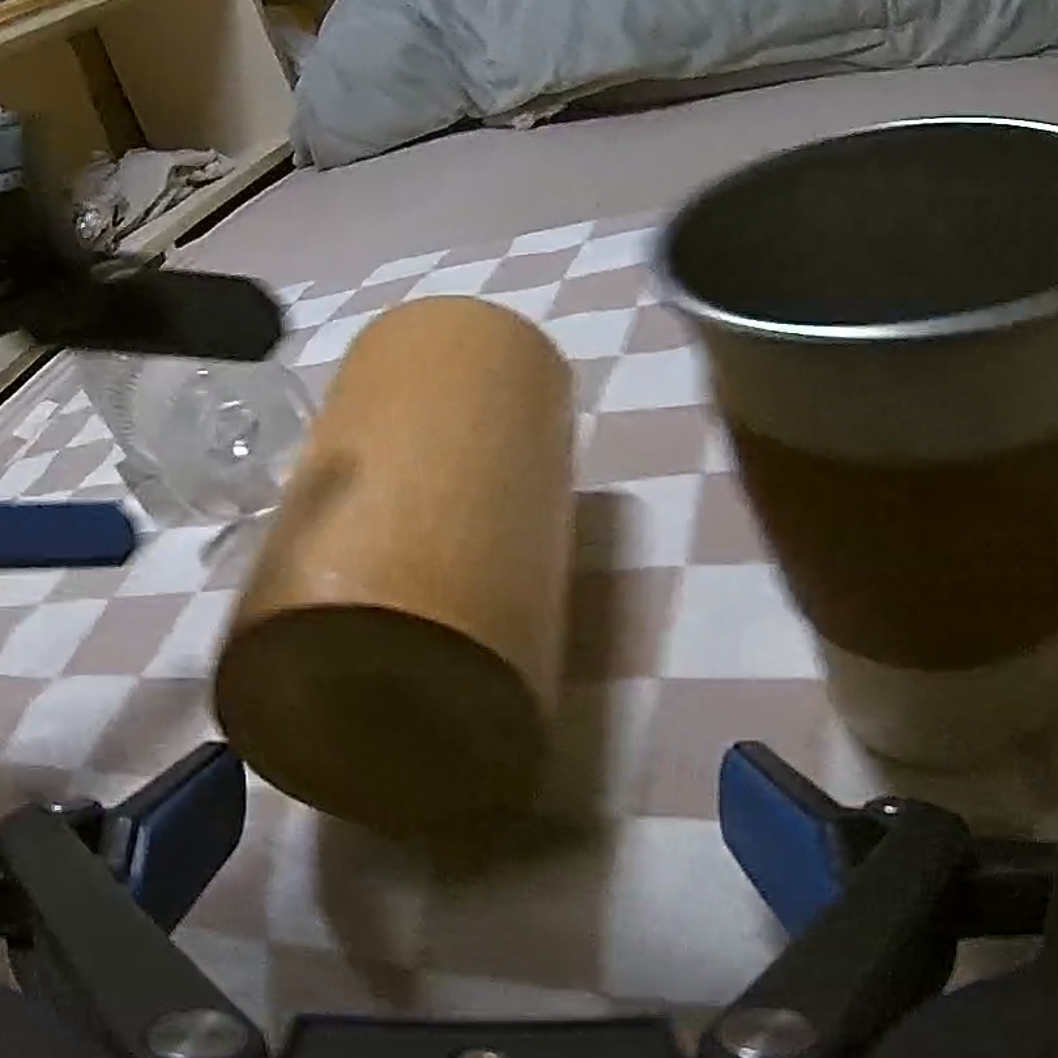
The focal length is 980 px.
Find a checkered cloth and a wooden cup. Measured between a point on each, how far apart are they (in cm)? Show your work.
Checkered cloth: pixel (45, 685), depth ≈ 30.4 cm
Wooden cup: pixel (392, 656), depth ≈ 17.6 cm
Offset across the image ≈ 13.8 cm
Depth offset = 30.4 - 17.6 = 12.8 cm
Total distance = sqrt(offset across the image^2 + depth offset^2) = sqrt(13.8^2 + 12.8^2) = 18.8 cm
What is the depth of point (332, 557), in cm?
18.0
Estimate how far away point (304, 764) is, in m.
0.193
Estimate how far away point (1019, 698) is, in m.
0.157
